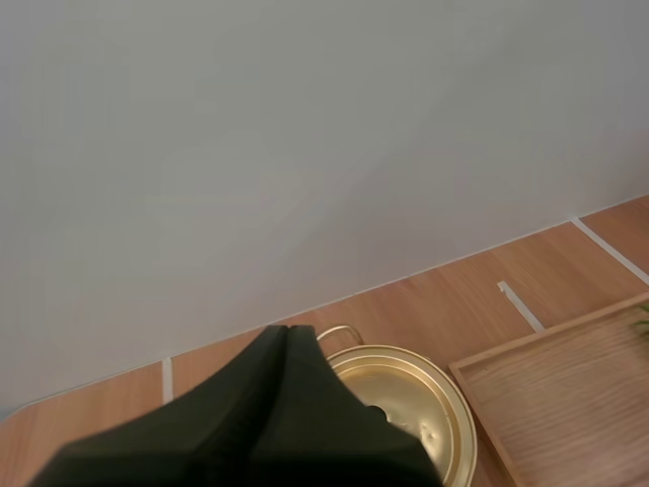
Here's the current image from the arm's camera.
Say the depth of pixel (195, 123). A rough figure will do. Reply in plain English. The depth is 31 centimetres.
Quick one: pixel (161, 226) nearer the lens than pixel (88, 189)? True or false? false
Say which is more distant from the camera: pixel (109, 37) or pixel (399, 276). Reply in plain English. Looks like pixel (399, 276).
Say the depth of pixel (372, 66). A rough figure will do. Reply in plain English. It's 33 centimetres away.
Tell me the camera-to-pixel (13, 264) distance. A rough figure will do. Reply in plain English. Depth: 35 centimetres.
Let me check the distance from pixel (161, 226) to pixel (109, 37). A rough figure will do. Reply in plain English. Roughly 17 centimetres.
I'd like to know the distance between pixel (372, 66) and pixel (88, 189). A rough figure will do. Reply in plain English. roughly 26 centimetres
